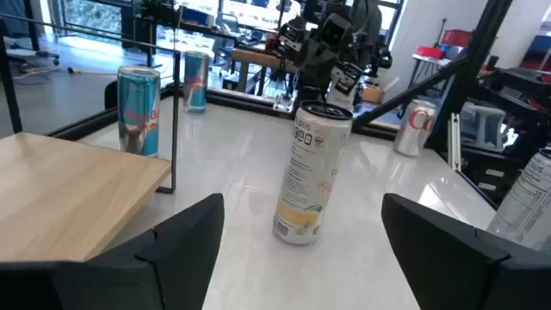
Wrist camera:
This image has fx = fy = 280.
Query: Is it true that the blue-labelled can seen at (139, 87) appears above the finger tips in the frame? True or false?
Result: True
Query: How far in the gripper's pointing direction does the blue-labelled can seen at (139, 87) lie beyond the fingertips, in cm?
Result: 26.9cm
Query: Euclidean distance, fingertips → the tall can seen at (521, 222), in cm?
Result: 31.5cm
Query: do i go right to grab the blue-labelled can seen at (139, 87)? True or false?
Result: False
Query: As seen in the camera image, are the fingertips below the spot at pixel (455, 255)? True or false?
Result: False
